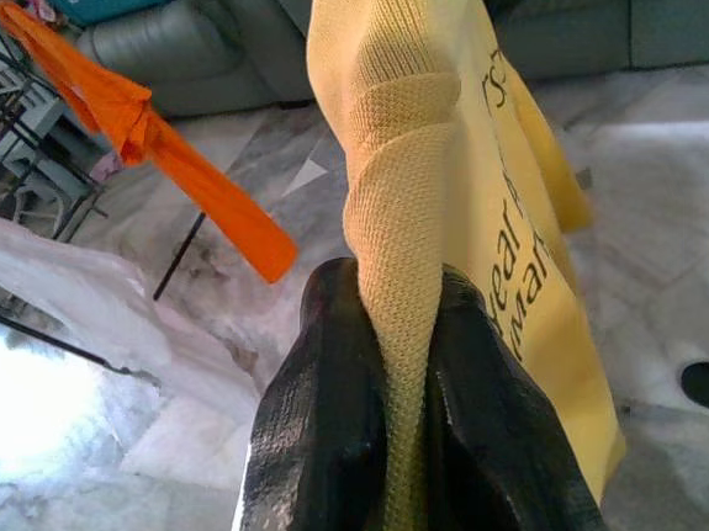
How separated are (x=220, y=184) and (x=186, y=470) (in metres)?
0.592

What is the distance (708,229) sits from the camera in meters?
0.862

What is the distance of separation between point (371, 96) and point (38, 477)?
1.508m

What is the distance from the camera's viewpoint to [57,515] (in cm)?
115.3

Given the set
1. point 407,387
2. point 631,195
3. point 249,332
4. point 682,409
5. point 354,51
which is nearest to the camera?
point 407,387

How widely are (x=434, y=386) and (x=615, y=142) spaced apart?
1095 millimetres

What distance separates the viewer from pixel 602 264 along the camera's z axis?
0.903 metres

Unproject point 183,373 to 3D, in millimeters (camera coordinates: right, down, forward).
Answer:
(-319, 203, 937)

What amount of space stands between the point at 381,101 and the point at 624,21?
3.586 feet

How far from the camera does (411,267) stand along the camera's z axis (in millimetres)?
71

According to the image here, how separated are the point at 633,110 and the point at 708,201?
24.7 cm

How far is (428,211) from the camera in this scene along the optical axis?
0.246ft

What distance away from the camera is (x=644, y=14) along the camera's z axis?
92.4 cm

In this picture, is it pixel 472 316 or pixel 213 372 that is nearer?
pixel 472 316

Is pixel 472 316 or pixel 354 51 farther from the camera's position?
pixel 354 51

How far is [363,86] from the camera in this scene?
8.9cm

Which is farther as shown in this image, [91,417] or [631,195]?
[91,417]

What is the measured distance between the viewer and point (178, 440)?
1.085 metres

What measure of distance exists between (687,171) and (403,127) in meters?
1.033

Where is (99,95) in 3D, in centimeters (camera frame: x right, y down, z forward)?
(-38.0, -25.3, 74.0)

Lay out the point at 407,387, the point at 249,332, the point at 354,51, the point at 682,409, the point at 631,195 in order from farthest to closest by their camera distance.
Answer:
the point at 249,332, the point at 631,195, the point at 682,409, the point at 354,51, the point at 407,387

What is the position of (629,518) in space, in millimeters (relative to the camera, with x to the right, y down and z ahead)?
(378, 348, 691)

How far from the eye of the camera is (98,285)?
2.538 feet
